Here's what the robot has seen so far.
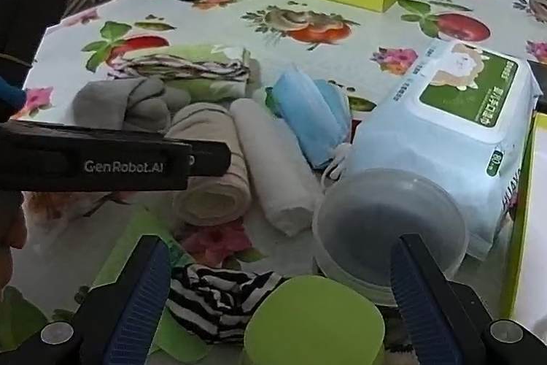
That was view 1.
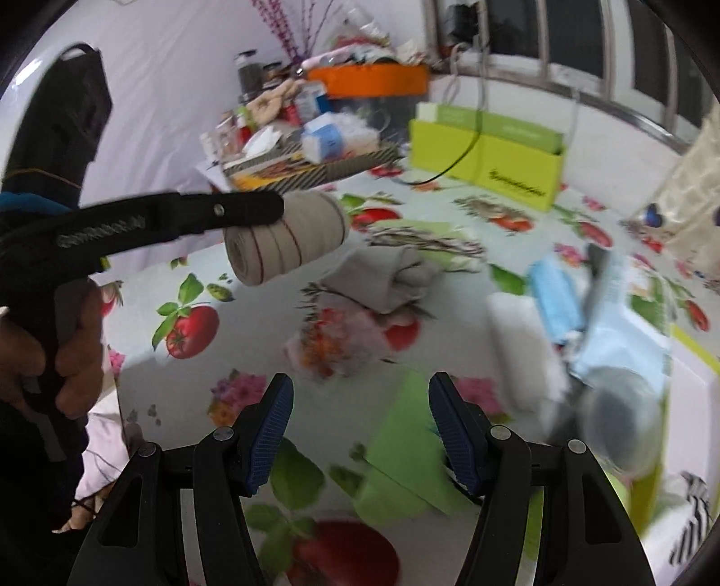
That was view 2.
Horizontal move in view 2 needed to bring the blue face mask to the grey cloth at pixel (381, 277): left.
